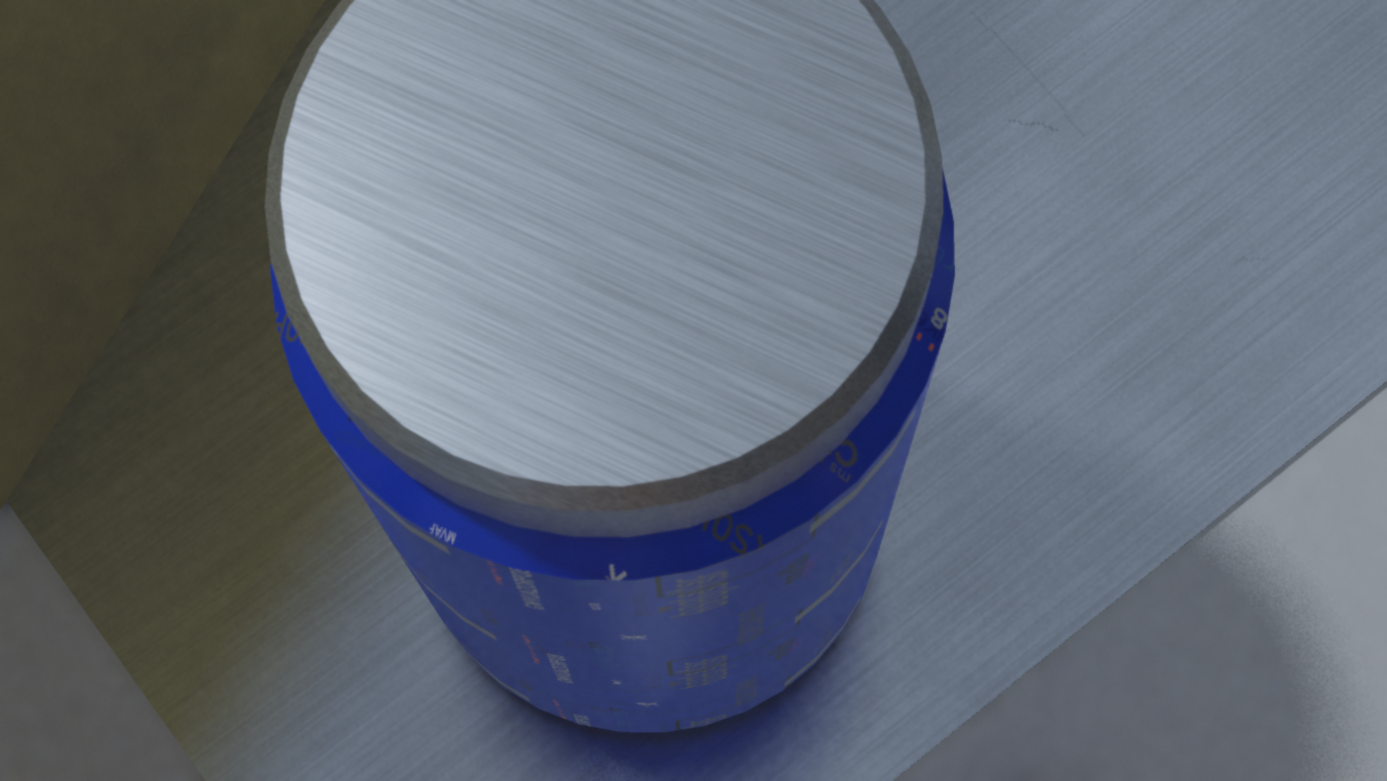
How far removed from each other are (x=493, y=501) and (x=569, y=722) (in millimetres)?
134

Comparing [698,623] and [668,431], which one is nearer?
[668,431]

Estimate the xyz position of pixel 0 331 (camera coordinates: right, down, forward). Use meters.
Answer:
(-0.103, -0.009, 0.324)

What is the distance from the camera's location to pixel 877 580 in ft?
1.142

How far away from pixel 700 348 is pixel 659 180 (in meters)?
0.018

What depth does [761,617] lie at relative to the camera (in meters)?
0.268

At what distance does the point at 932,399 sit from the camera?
1.170ft

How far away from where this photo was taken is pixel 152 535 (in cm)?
35.2

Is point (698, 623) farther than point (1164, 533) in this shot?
No

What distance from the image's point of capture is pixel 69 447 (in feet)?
1.169

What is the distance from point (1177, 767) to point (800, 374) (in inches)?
6.08

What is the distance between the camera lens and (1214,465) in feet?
1.157

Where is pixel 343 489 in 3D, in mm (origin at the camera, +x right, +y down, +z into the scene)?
(-57, 16, 354)

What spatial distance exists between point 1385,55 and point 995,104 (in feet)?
0.221

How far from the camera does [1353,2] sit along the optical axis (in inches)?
14.82

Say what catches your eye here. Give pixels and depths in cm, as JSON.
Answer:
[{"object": "jar", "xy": [617, 324], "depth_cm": 21.5}]

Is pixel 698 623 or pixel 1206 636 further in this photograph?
pixel 1206 636

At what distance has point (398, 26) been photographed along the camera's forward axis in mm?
225
